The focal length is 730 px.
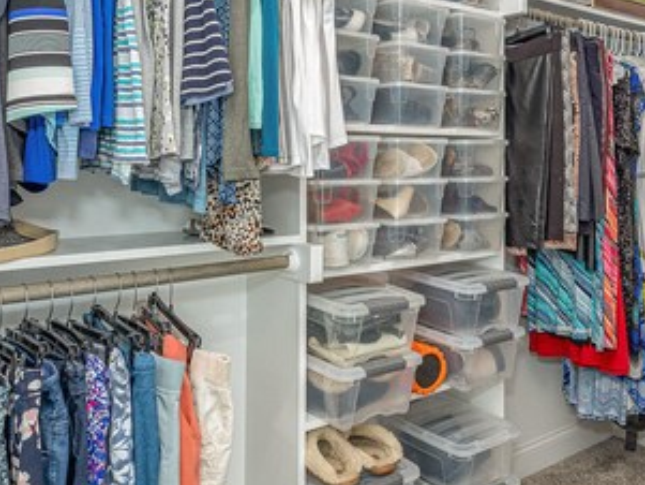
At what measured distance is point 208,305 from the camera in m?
1.97

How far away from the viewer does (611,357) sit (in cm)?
230

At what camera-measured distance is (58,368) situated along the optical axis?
1412 mm

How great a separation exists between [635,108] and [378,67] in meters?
0.93

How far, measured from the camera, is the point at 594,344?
227cm

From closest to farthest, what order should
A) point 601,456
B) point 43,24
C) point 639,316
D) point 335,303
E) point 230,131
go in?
1. point 43,24
2. point 230,131
3. point 335,303
4. point 639,316
5. point 601,456

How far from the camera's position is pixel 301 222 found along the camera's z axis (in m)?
1.75

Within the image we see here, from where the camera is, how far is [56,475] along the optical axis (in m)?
1.40

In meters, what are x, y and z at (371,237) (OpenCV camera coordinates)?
(0.13, -0.01, 1.89)

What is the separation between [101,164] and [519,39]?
1.39 m

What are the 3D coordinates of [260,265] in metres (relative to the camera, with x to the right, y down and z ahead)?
(-0.13, 0.05, 1.68)

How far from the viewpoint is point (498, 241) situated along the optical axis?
84.4 inches

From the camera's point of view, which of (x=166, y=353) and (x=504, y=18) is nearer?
(x=166, y=353)

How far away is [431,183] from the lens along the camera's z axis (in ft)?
6.40

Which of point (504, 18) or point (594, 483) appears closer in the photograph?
point (504, 18)

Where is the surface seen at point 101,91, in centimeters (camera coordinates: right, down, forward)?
(-37, -26, 135)

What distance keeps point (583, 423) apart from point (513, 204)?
1.17 meters

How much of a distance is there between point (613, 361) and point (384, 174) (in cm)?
106

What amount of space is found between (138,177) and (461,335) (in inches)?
38.4

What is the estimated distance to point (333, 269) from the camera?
1821mm

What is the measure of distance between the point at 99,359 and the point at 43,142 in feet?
1.32

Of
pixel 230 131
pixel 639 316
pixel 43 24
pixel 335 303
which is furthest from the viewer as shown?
pixel 639 316
